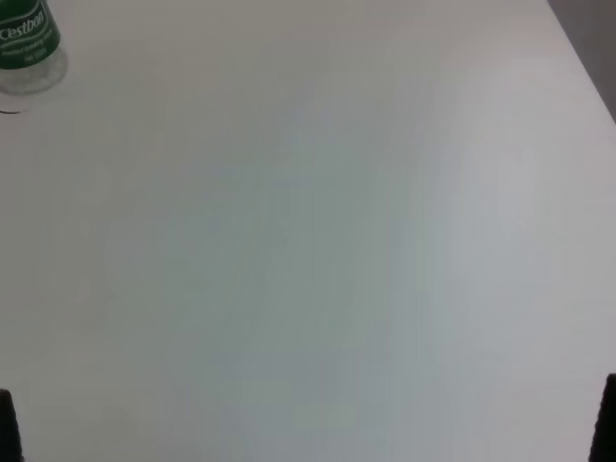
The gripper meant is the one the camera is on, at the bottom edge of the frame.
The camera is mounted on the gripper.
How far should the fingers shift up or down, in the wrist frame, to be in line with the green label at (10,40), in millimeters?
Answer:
up 38
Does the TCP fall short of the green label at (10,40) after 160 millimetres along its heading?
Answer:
Yes.
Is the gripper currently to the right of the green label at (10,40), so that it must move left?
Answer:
Yes.
